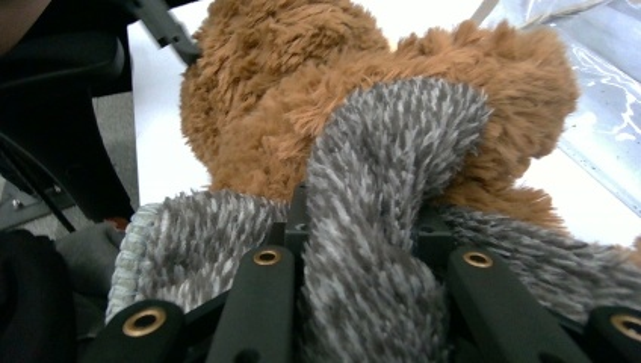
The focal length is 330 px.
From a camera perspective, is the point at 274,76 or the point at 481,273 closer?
the point at 481,273

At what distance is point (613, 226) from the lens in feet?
0.645

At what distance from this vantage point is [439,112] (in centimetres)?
8.8

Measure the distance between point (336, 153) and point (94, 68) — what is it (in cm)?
34.7

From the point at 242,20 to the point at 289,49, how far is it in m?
0.036

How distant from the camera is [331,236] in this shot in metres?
0.074

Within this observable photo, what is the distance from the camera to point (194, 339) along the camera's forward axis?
0.065 metres

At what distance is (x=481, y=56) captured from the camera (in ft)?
0.361

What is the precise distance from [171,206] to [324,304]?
6.8 cm

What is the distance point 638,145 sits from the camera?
228 mm

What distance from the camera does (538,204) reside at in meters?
0.112

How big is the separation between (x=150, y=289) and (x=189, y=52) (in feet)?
0.476

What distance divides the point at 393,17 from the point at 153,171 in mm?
301

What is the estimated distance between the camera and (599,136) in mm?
237

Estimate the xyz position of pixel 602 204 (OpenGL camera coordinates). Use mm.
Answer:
(178, -15, -206)

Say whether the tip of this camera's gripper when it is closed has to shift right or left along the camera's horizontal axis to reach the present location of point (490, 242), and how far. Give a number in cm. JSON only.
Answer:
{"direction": "right", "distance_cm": 3.9}

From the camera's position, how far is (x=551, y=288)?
0.082m

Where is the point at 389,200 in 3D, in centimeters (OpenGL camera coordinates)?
(1.7, -0.5, -8.0)

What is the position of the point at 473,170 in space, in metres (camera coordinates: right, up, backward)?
(0.050, 0.004, -0.106)

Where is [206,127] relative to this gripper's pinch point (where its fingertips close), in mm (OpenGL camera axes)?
(-74, 37, -76)

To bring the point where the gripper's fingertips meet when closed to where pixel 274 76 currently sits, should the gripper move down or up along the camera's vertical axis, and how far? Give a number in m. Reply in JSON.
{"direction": "up", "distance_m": 0.061}

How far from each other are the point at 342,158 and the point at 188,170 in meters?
0.210

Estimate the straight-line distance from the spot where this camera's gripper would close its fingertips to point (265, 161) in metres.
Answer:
0.053

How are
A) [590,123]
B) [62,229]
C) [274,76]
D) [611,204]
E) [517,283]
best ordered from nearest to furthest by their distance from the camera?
[517,283] < [274,76] < [611,204] < [590,123] < [62,229]

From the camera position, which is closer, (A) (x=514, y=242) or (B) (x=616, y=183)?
(A) (x=514, y=242)

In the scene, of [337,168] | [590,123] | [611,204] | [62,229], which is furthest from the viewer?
[62,229]

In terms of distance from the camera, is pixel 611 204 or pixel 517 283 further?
pixel 611 204
